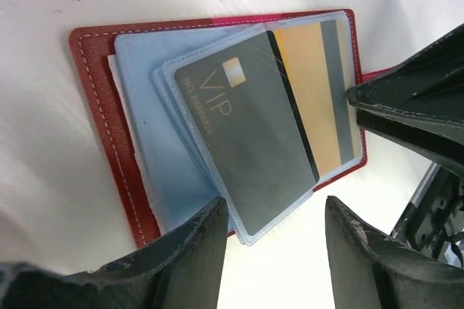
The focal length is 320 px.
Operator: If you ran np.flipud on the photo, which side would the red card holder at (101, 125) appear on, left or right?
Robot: left
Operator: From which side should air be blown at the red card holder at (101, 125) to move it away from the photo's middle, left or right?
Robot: right
